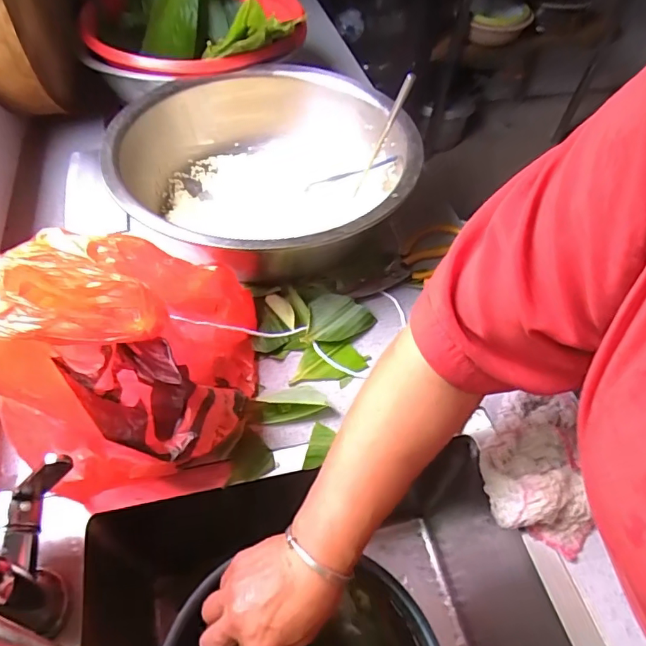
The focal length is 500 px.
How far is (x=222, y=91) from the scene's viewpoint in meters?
0.667

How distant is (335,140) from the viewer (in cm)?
68.8

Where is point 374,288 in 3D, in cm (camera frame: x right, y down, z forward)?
(5.8, -3.9, 57.2)

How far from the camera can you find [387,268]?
0.604m

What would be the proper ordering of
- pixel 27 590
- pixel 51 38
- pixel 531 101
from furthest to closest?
1. pixel 531 101
2. pixel 51 38
3. pixel 27 590

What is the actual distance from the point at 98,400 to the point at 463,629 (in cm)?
47.1

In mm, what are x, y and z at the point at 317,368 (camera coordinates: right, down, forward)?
(-6, 47, 514)

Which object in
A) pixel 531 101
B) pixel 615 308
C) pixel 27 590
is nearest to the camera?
pixel 615 308

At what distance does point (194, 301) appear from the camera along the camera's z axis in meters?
0.467

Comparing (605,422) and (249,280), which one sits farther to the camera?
(249,280)

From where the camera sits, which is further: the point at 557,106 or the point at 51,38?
the point at 557,106

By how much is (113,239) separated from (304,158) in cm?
37.9

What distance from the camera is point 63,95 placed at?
731 millimetres

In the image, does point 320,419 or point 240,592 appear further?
point 320,419

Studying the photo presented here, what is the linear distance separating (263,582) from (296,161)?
0.544 meters

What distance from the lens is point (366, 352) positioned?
1.761 ft

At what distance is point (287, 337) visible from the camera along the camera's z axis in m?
0.524

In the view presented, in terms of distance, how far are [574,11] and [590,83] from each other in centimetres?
26.5

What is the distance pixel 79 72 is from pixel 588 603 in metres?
0.845

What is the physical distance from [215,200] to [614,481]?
0.576 metres

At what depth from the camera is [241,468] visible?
0.452 metres

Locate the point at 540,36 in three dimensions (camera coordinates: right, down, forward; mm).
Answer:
(807, -1069, 1885)

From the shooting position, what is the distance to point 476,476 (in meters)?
0.647
